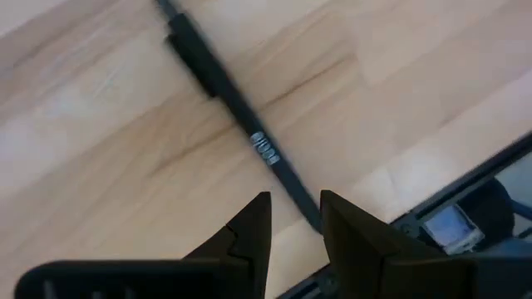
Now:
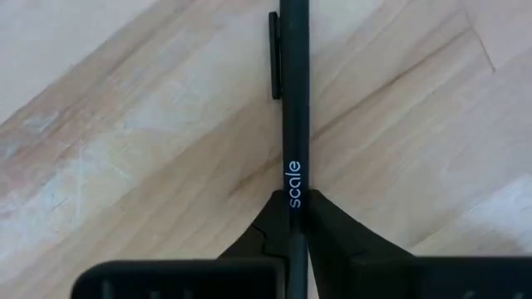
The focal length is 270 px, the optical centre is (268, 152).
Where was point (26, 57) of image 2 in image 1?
out of view
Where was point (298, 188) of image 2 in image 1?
moved
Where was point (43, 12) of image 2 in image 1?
out of view
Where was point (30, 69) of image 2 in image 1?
out of view
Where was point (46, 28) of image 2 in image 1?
out of view
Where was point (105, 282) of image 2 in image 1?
on the gripper
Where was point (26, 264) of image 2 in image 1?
out of view
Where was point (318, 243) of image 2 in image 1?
on the gripper
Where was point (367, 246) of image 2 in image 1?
on the gripper
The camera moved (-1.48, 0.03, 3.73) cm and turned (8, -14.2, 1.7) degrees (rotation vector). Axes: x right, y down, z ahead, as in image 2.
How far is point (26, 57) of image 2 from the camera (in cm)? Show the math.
Same point in image 1: out of view, so can't triangulate
Depth ≈ 8.0 cm
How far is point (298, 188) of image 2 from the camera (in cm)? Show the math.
Same point in image 1: it moved, so can't triangulate
Depth ≈ 8.9 cm
